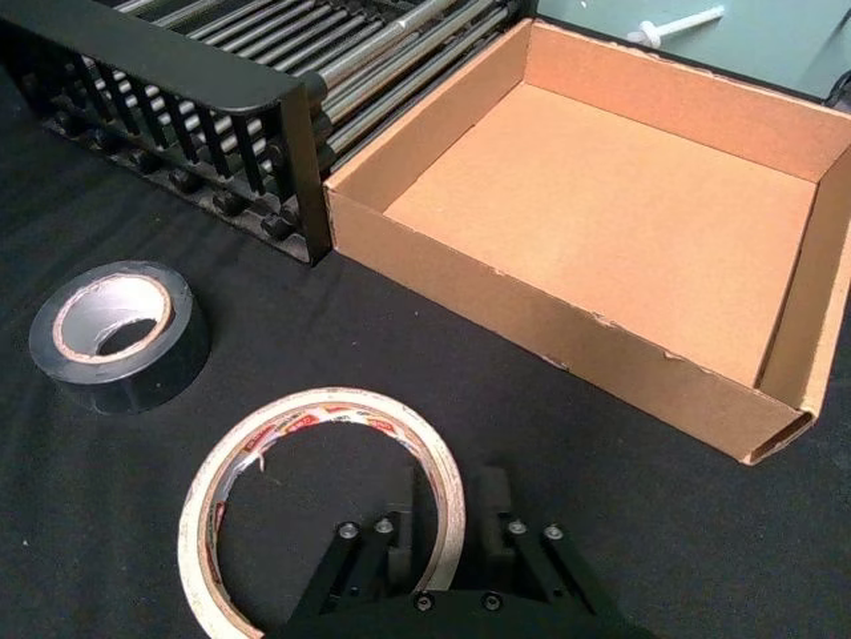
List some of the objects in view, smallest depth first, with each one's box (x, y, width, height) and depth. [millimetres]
1. black roller conveyor: [0, 0, 519, 264]; 173 mm
2. black tape roll: [29, 261, 180, 153]; 224 mm
3. brown cardboard box: [327, 21, 524, 444]; 264 mm
4. white plastic bolt: [628, 5, 97, 43]; 384 mm

